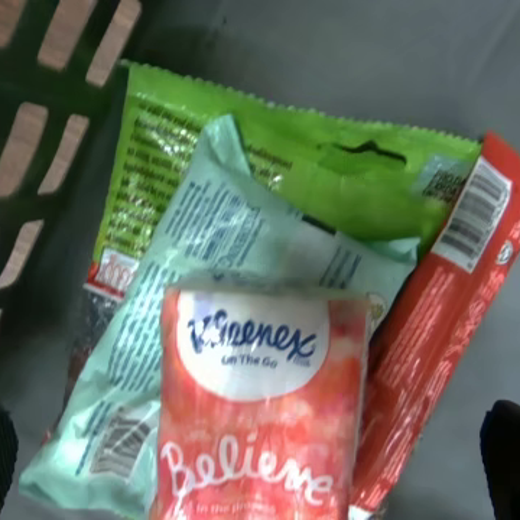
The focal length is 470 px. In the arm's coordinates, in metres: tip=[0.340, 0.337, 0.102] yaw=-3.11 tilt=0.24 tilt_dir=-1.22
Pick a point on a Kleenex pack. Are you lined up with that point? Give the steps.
Kleenex pack: at (265, 405)
Going straight down, the gripper lands at: (250, 399)
Error right in the picture ≈ 0.004 m
Error up in the picture ≈ -0.001 m
Picture right, in the arm's axes = (cos(yaw), sin(yaw)) = (cos(-3.11), sin(-3.11)) = (-1.000, -0.032)
Picture up, in the arm's axes = (-sin(yaw), cos(yaw)) = (0.032, -1.000)
Move = error right × picture right + error up × picture up = 0.004 × (-1.000, -0.032) + (-0.001) × (0.032, -1.000) = (-0.004, 0.001) m
New position = tip + move = (0.340, 0.337) + (-0.004, 0.001) = (0.336, 0.338) m
Length of the move = √((-0.004)² + 0.001²) = 0.004 m
Lined up (within 0.02 m)? 0.004 < 0.02, so yes
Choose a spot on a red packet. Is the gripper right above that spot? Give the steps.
Red packet: at (438, 318)
Going straight down, the gripper lands at: (250, 399)
Error right in the picture ≈ 0.054 m
Error up in the picture ≈ 0.006 m
Picture right, in the arm's axes = (cos(yaw), sin(yaw)) = (cos(-3.11), sin(-3.11)) = (-1.000, -0.032)
Picture up, in the arm's axes = (-sin(yaw), cos(yaw)) = (0.032, -1.000)
Move = error right × picture right + error up × picture up = 0.054 × (-1.000, -0.032) + 0.006 × (0.032, -1.000) = (-0.054, -0.008) m
New position = tip + move = (0.340, 0.337) + (-0.054, -0.008) = (0.286, 0.329) m
Length of the move = √((-0.054)² + (-0.008)²) = 0.055 m
Lined up (within 0.02 m)? 0.055 ≥ 0.02, so no
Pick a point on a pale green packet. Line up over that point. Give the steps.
Pale green packet: at (208, 246)
Going straight down, the gripper lands at: (250, 399)
Error right in the picture ≈ -0.015 m
Error up in the picture ≈ 0.027 m
Picture right, in the arm's axes = (cos(yaw), sin(yaw)) = (cos(-3.11), sin(-3.11)) = (-1.000, -0.032)
Picture up, in the arm's axes = (-sin(yaw), cos(yaw)) = (0.032, -1.000)
Move = error right × picture right + error up × picture up = -0.015 × (-1.000, -0.032) + 0.027 × (0.032, -1.000) = (0.016, -0.027) m
New position = tip + move = (0.340, 0.337) + (0.016, -0.027) = (0.356, 0.310) m
Length of the move = √(0.016² + (-0.027)²) = 0.031 m
Already lined up (within 0.02 m)? 0.031 ≥ 0.02, so no
